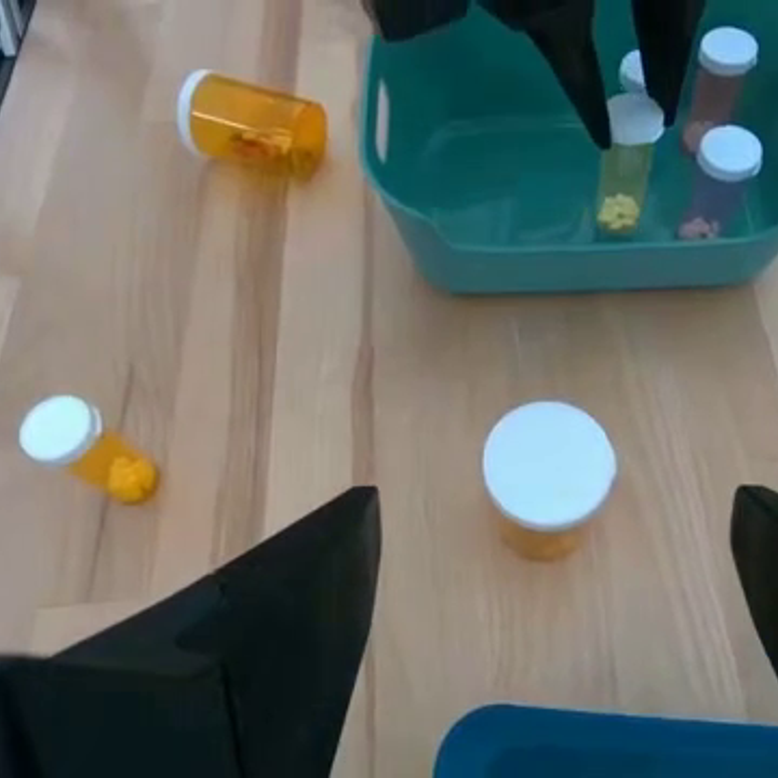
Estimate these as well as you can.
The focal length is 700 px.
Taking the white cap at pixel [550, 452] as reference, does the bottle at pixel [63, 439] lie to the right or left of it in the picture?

left

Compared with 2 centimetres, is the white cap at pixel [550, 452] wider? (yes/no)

yes

